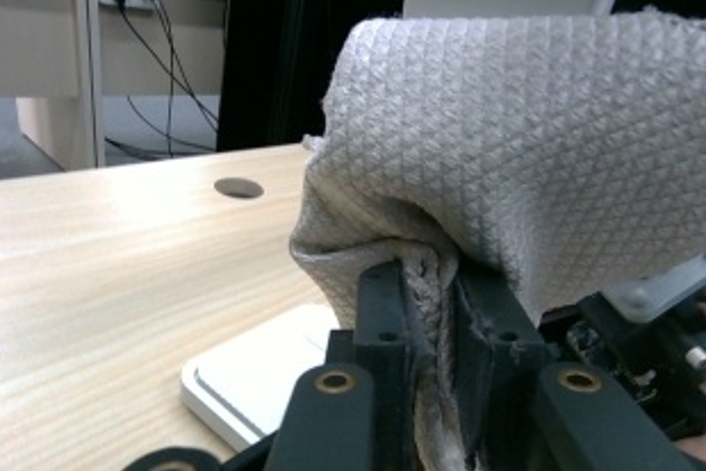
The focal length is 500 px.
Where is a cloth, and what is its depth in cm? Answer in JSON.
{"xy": [559, 149], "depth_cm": 8.4}
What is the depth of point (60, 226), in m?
0.384
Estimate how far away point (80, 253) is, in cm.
36.2
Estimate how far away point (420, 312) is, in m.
0.097
